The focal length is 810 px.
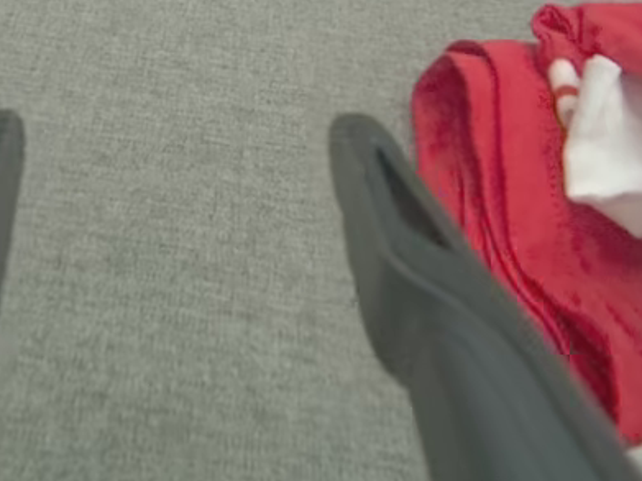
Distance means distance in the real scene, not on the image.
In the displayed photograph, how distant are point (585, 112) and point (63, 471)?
13.5 centimetres

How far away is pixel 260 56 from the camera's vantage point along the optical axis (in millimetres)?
226

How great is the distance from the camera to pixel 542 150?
0.199 m

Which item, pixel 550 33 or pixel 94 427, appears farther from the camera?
pixel 550 33

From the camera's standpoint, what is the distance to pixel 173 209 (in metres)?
0.187

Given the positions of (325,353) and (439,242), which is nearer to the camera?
(439,242)

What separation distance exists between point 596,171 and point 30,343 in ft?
0.424

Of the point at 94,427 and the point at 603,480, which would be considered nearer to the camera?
the point at 603,480

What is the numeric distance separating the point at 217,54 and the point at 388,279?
0.155 metres

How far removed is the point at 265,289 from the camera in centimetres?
18.0

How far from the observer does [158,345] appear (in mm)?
168

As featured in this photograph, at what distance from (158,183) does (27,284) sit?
39 mm

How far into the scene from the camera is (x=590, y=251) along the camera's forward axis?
7.49 inches

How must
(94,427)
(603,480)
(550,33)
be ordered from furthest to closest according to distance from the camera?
(550,33) > (94,427) > (603,480)

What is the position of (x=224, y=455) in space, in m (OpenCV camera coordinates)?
(-0.019, 0.039, 0.160)

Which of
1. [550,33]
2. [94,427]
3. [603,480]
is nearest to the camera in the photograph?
[603,480]

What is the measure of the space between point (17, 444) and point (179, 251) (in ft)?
0.170

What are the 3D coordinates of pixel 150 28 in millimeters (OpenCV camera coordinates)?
(-49, -60, 224)

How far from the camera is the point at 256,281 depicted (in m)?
0.181

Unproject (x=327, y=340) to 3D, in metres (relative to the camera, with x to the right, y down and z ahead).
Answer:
(0.001, 0.020, 0.177)

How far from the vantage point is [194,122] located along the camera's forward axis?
0.205 metres

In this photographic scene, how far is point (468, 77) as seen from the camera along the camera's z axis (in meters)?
0.200

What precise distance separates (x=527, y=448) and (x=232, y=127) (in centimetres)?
15.1
